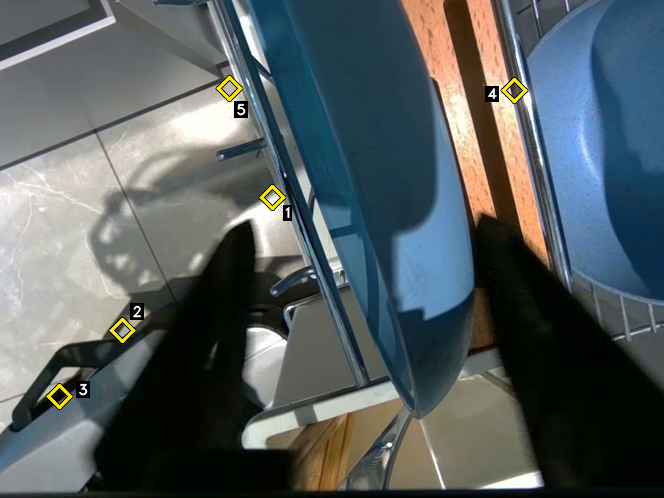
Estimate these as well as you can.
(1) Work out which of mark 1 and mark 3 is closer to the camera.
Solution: Mark 3.
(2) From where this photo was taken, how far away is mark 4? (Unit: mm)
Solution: Around 165 mm.
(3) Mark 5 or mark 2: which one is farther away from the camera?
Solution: Mark 2.
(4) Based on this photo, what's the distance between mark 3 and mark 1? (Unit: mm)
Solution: Around 424 mm.
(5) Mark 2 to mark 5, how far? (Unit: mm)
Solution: Around 487 mm.
